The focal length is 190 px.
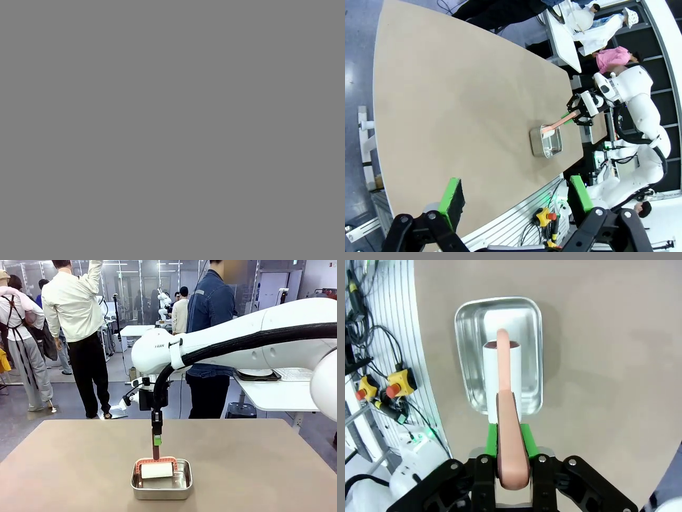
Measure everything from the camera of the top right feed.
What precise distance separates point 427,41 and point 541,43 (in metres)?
2.667

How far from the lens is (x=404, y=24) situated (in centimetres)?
35.2

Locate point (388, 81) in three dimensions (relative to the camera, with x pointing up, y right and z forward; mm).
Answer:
(96, -251, 321)

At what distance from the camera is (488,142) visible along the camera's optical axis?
531mm

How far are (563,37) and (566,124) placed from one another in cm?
91.0

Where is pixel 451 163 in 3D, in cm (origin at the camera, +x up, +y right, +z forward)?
(-7.9, -14.2, 41.8)

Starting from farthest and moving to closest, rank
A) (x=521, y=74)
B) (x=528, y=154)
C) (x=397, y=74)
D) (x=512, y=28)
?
(x=512, y=28) > (x=521, y=74) > (x=528, y=154) > (x=397, y=74)

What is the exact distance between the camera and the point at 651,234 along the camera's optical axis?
0.856m

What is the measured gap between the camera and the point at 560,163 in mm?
899

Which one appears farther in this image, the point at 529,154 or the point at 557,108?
the point at 557,108

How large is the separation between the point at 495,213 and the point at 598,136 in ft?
7.158

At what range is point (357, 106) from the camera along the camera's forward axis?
87.8 cm

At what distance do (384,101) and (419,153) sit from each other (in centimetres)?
12.6

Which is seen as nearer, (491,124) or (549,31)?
(491,124)

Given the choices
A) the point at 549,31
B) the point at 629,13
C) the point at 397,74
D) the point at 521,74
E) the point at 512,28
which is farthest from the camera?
the point at 512,28

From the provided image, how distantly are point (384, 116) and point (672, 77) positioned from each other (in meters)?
5.208

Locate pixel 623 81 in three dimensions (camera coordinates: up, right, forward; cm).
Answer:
(15.1, 35.4, 53.4)

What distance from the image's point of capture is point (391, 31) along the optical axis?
12.82 inches

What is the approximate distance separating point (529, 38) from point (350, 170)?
296.7cm

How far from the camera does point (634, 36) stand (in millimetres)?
3860

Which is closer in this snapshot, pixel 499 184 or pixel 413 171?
pixel 413 171

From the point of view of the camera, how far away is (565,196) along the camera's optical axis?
3.590ft

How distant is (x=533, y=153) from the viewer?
2.332 ft
